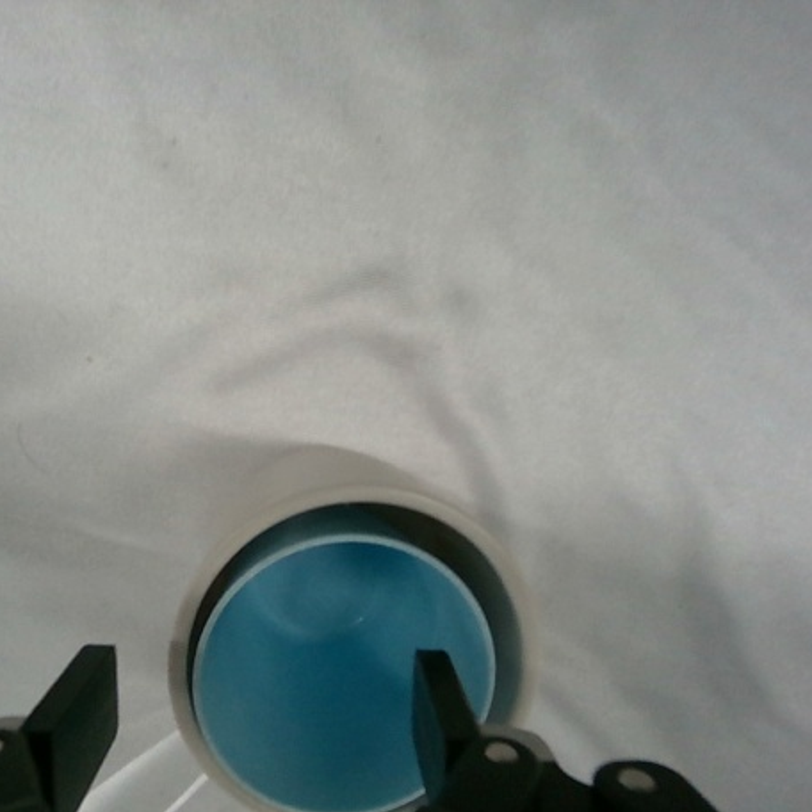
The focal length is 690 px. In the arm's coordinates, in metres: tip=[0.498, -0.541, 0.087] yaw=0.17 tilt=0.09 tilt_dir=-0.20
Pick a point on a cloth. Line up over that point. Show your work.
Cloth: pixel (79, 259)
Spot straight below the gripper: (260, 588)
Gap right in the picture ≈ -0.058 m
Gap up in the picture ≈ 0.115 m
Picture right, in the arm's axes = (cos(yaw), sin(yaw)) = (cos(0.17), sin(0.17)) = (0.986, 0.169)
Picture up, in the arm's axes = (-sin(yaw), cos(yaw)) = (-0.169, 0.986)
Move = gap right × picture right + gap up × picture up = -0.058 × (0.986, 0.169) + 0.115 × (-0.169, 0.986) = (-0.077, 0.104) m
Goal = tip + move = (0.498, -0.541) + (-0.077, 0.104) = (0.421, -0.437) m
Length of the move = √((-0.077)² + 0.104²) = 0.129 m
Lined up before moving (within 0.02 m)? 0.129 ≥ 0.02, so no
